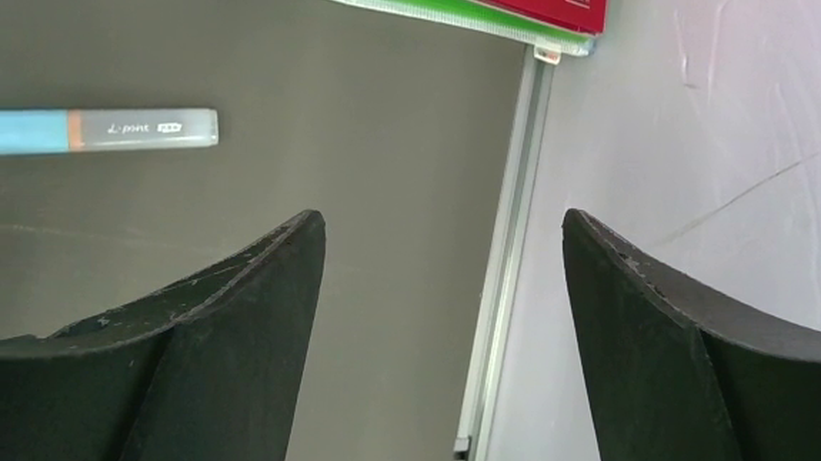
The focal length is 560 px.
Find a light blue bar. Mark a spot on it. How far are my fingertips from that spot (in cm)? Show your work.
Where the fingertips would meet: pixel (442, 223), depth ≈ 14.9 cm
Light blue bar: pixel (30, 132), depth ≈ 30.3 cm
Forward = object depth - fingertip depth = 30.3 - 14.9 = 15.4 cm
Right of the fingertips ≈ -23.0 cm
Down from the fingertips ≈ -2.9 cm
Straight-line distance = √(forward² + right² + down²) = √(15.4² + (-23.0)² + (-2.9)²) = 27.8 cm
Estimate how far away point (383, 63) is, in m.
0.41
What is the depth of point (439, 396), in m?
0.42
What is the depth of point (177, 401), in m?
0.07
